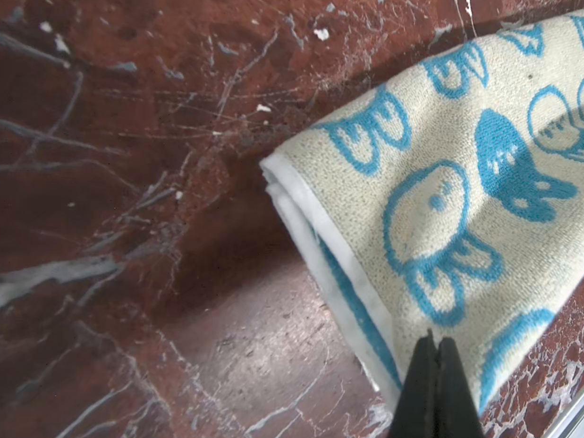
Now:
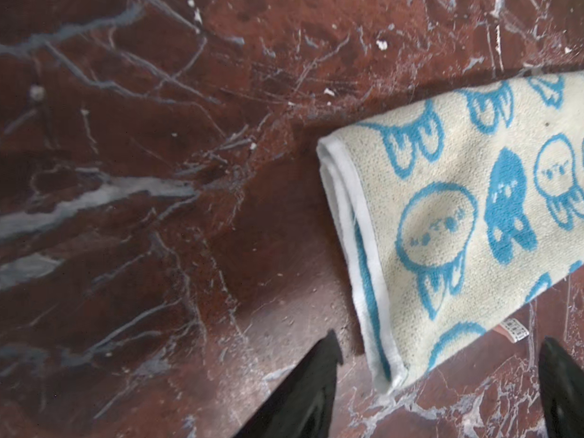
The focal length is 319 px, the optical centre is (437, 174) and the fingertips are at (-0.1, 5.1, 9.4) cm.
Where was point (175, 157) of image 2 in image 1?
[80, 231]
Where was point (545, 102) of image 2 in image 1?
[522, 51]
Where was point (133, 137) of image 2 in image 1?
[17, 220]
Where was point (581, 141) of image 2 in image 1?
[576, 92]
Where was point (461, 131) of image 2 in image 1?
[428, 105]
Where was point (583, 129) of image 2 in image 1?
[576, 76]
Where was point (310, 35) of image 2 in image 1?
[225, 40]
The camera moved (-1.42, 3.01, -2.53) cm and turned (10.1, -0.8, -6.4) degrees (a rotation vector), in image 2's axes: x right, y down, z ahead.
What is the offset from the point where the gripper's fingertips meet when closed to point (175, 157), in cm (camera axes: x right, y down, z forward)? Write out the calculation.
In image 1: (80, 231)
Lens distortion: small
Without the rotation = (80, 231) rotated by (-10.1, 0.8, 6.4) degrees = (70, 248)
Shift in x = 70 - 175 = -105 px
Pixels from centre = 70 - 437 = -367 px
Depth = (focal length × move right - pixels from centre × move ahead) / shift = (319 × (-1.42) - (-367) × (-2.53)) / (-105) = (-452.98 - 928.51) / (-105) = -1381.49 / (-105) = 13.2 cm
Right of the camera = (x - centre x) × depth / focal length = (175 - 437) × 13.2 / 319 = -10.8 cm
Down from the camera = (y - centre y) × depth / focal length = (157 - 174) × 13.2 / 319 = -0.7 cm
From the fingertips = (right, down, depth) - fingertips = (-10.8, -0.7, 13.2) - (-0.1, 5.1, 9.4) = (-10.7, -5.8, 3.8) cm
Would the fingertips close on that exact spot? no
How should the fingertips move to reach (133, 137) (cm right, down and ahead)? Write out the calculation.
In image 1: (17, 220)
Lens distortion: small
Without the rotation = (17, 220) rotated by (-10.1, 0.8, 6.4) degrees = (12, 230)
Shift in x = 12 - 133 = -121 px
Pixels from centre = 12 - 437 = -425 px
Depth = (focal length × move right - pixels from centre × move ahead) / shift = (319 × (-1.42) - (-425) × (-2.53)) / (-121) = (-452.98 - 1075.25) / (-121) = -1528.23 / (-121) = 12.6 cm
Right of the camera = (x - centre x) × depth / focal length = (133 - 437) × 12.6 / 319 = -12.0 cm
Down from the camera = (y - centre y) × depth / focal length = (137 - 174) × 12.6 / 319 = -1.5 cm
From the fingertips = (right, down, depth) - fingertips = (-12.0, -1.5, 12.6) - (-0.1, 5.1, 9.4) = (-11.9, -6.6, 3.2) cm
Would the fingertips close on that exact spot? no
